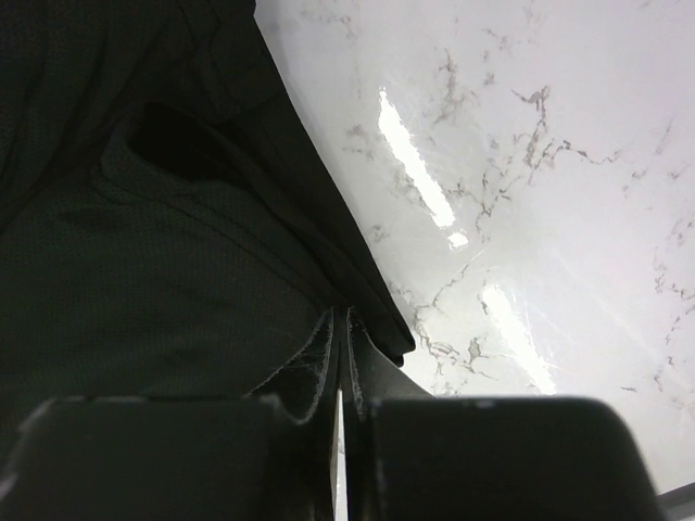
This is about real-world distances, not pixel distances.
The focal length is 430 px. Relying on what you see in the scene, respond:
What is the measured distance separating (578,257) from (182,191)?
139 mm

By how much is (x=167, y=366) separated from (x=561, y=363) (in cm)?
16.4

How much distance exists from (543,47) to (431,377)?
0.420 ft

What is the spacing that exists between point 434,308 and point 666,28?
110 mm

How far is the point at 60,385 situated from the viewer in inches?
6.41

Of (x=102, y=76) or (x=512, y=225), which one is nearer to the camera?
(x=102, y=76)

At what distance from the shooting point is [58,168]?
12.5 cm

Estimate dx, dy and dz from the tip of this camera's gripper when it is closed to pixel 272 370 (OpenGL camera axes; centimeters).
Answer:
(-2.7, -2.2, -1.8)

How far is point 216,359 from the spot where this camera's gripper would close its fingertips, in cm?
5.3

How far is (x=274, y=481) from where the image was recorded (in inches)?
1.49

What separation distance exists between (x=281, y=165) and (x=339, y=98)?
0.086ft

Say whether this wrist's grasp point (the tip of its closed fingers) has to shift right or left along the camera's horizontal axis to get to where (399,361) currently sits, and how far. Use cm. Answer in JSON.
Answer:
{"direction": "right", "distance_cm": 2.4}

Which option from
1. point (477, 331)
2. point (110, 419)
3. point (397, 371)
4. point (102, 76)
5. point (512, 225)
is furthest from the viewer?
point (477, 331)

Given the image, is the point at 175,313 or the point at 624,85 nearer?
the point at 624,85

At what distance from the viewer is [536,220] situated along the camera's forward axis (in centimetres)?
14.6

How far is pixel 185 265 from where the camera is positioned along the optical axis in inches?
5.56

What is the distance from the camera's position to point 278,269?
0.473 feet

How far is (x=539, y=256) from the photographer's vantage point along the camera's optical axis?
15.4 cm

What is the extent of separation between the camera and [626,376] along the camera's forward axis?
0.624 feet

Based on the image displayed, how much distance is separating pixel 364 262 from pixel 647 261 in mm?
108

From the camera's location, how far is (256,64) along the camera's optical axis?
113mm

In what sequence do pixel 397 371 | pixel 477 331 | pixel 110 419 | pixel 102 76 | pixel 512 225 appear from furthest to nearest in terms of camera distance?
pixel 477 331
pixel 512 225
pixel 102 76
pixel 397 371
pixel 110 419

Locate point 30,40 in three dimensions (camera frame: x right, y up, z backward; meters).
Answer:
(-0.078, 0.055, -0.104)

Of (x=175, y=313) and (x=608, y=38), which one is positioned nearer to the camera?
(x=608, y=38)

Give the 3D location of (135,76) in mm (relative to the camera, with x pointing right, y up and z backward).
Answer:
(-56, 50, -113)

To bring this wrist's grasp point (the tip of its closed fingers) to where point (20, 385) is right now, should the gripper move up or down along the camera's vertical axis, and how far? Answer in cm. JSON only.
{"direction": "down", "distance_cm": 2.7}

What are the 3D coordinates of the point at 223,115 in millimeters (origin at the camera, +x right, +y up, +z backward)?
(-35, 41, -119)
